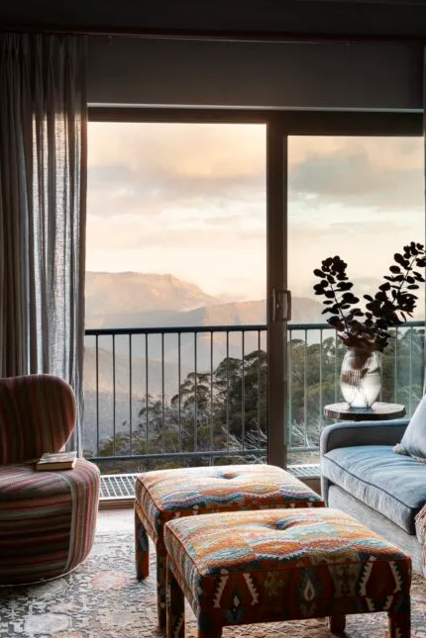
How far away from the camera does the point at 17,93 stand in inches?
187

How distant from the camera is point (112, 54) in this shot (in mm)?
4933

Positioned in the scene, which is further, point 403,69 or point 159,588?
point 403,69

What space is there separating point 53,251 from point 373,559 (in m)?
2.76

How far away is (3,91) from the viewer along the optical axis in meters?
4.75

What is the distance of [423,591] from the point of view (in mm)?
3666

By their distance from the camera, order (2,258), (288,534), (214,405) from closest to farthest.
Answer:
(288,534) < (2,258) < (214,405)

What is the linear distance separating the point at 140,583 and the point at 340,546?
1357 millimetres

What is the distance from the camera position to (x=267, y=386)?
5.31m

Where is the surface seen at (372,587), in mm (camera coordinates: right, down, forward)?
(459, 776, 2636)

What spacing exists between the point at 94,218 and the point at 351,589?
3435 millimetres

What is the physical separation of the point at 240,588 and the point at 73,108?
307 centimetres

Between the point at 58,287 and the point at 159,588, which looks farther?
the point at 58,287

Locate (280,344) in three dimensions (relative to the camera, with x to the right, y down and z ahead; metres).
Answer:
(0.39, 0.15, 5.29)

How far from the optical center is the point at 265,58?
511cm

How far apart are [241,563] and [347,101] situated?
10.9 ft

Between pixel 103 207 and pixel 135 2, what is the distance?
1248mm

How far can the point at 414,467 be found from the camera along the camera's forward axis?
392 centimetres

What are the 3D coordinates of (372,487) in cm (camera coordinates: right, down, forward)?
(67, 71, 382)

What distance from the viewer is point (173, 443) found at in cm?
594

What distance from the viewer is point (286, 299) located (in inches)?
208

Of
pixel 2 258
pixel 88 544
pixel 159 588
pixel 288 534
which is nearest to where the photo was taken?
pixel 288 534
